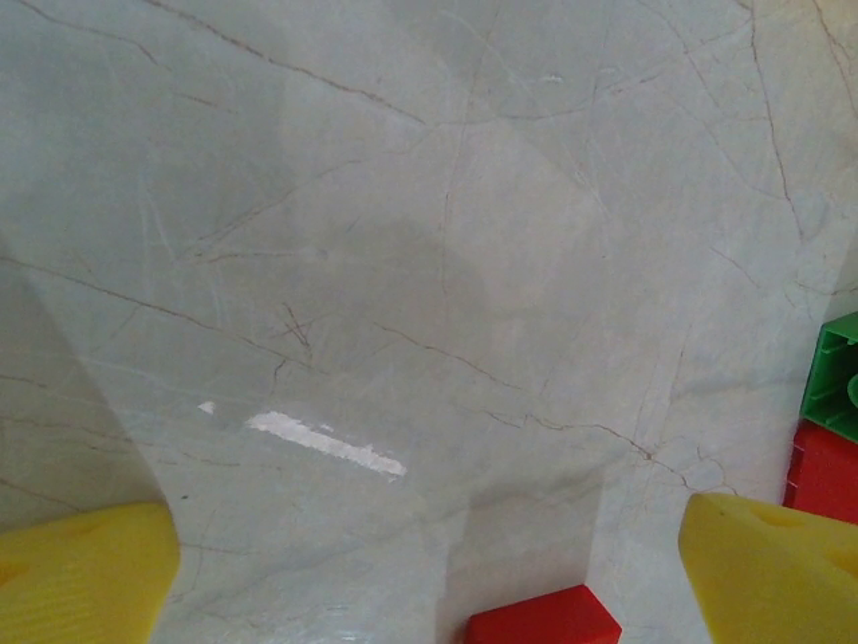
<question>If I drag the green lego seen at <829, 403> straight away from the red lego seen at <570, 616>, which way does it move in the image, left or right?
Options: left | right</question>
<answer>right</answer>
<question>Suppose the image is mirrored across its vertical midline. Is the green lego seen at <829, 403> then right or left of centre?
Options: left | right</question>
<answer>left</answer>
